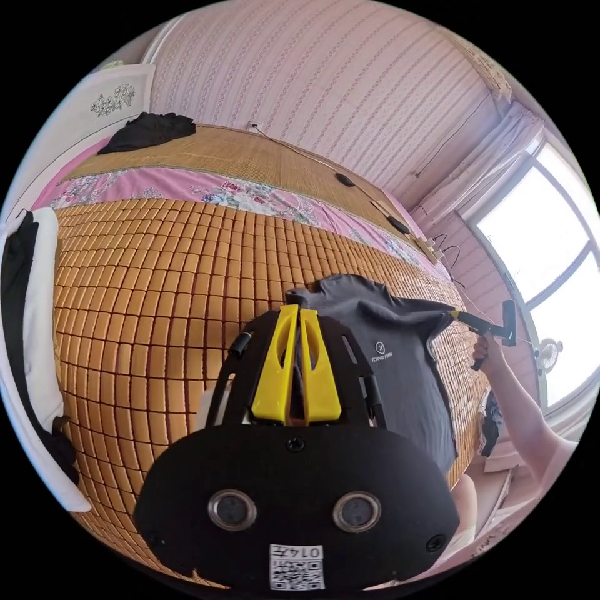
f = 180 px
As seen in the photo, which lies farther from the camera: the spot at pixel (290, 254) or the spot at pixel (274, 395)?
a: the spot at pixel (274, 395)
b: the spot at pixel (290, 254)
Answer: b
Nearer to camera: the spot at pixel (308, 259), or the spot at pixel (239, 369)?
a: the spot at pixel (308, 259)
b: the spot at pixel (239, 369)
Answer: b
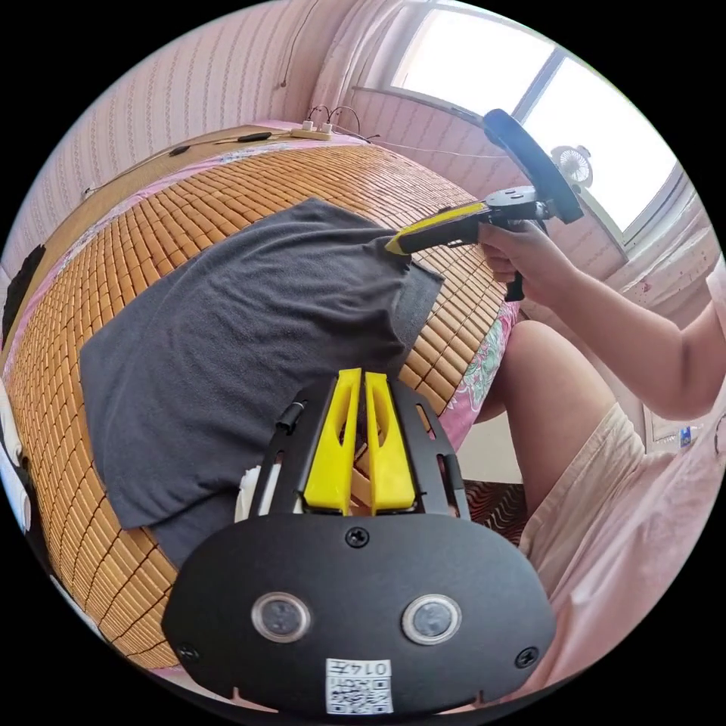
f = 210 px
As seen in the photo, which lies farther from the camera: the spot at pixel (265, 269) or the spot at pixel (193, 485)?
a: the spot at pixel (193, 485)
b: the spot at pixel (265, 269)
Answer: b
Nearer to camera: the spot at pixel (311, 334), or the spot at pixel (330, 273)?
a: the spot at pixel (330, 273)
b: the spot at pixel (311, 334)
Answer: b
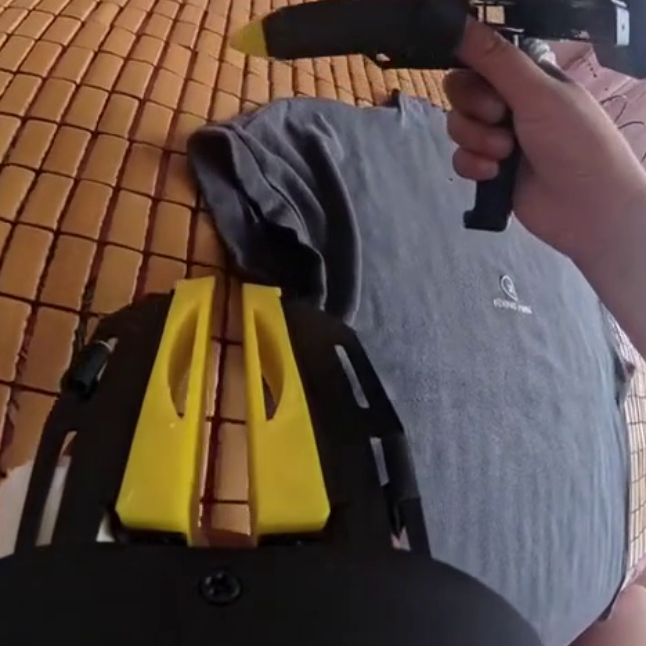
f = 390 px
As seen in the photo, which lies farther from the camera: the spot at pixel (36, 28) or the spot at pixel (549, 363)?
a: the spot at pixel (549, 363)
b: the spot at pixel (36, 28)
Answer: a
